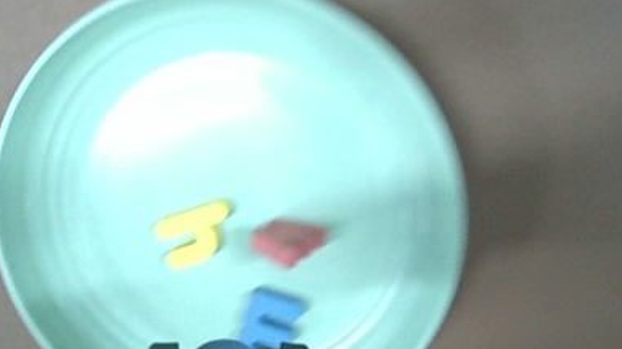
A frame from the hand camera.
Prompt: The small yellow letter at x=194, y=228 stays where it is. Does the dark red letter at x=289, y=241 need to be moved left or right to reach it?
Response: left

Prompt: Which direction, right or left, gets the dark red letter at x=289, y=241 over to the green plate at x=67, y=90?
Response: left

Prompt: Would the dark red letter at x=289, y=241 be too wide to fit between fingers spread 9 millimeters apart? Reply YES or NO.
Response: YES

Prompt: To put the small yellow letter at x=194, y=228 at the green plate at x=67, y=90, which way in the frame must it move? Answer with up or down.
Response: up

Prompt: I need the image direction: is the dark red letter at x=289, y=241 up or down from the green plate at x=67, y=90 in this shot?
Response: down

